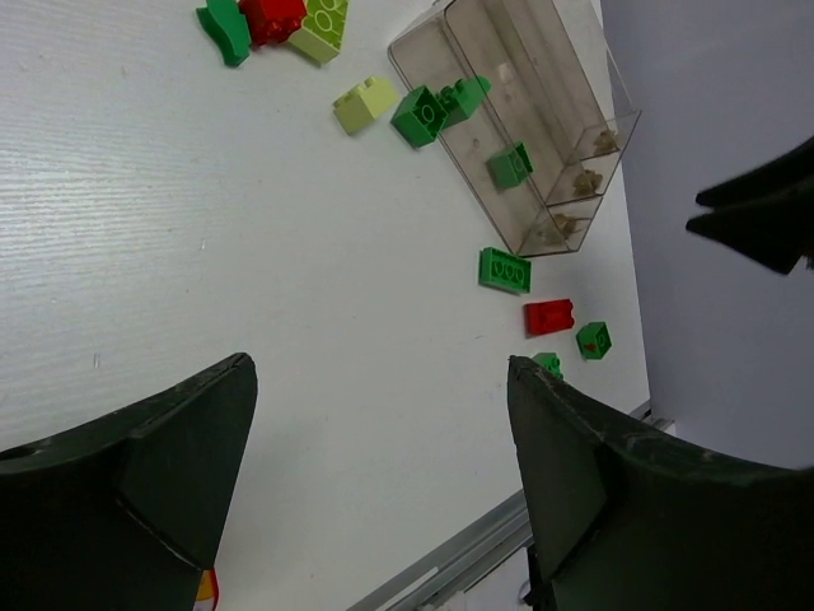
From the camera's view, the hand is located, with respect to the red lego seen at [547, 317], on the left.
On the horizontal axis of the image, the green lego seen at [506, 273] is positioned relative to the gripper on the right.
